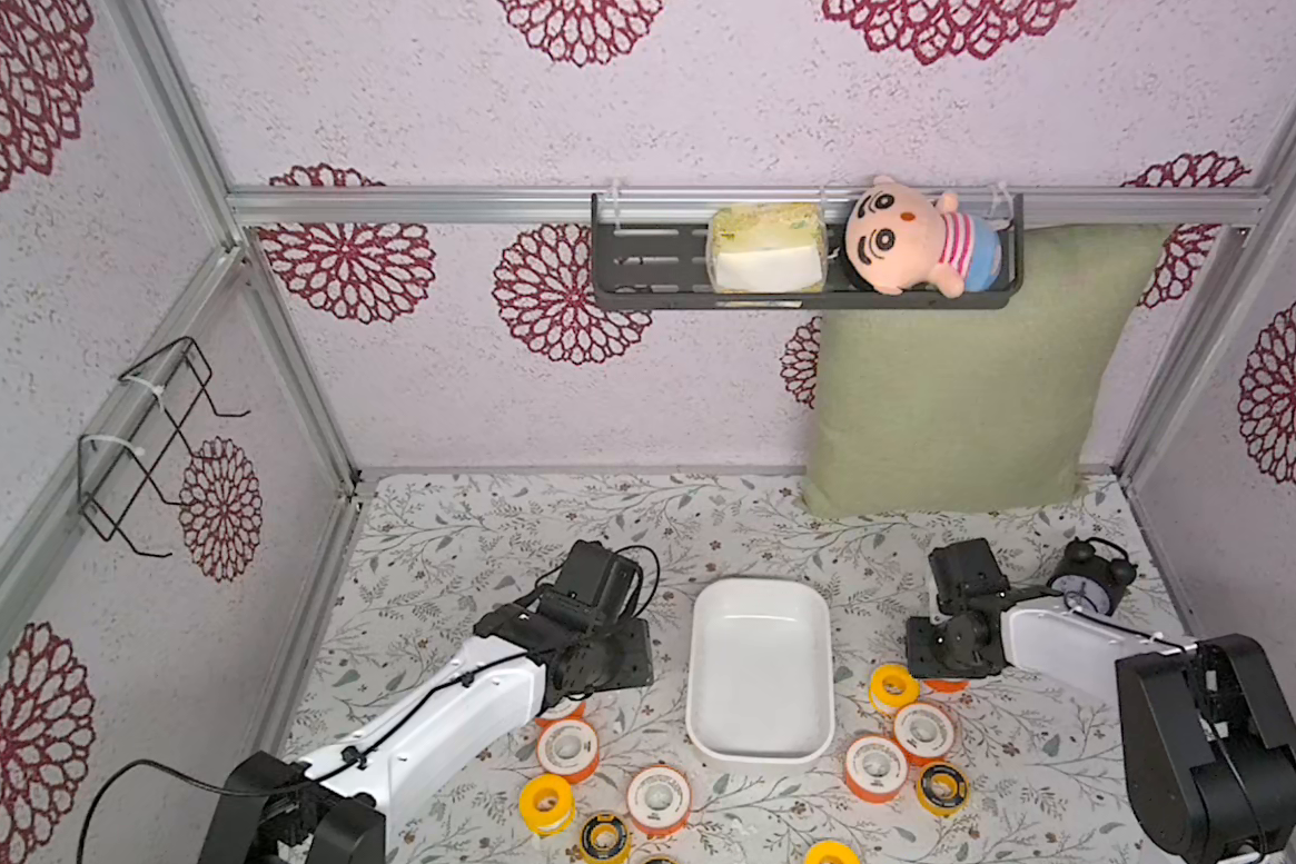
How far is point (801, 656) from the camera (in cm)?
101.6
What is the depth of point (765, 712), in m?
0.973
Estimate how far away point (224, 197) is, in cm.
92.2
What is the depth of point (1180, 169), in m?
0.964
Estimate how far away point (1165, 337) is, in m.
1.131
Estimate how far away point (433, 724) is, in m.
0.525
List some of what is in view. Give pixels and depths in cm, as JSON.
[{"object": "green white tissue pack", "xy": [754, 250], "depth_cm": 92.2}, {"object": "green linen pillow", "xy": [914, 407], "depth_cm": 103.2}, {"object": "cartoon boy plush doll", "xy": [900, 240], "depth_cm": 85.8}]
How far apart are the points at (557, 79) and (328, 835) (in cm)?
77.2
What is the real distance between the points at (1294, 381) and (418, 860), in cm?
111.3
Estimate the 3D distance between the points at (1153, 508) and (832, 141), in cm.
74.3
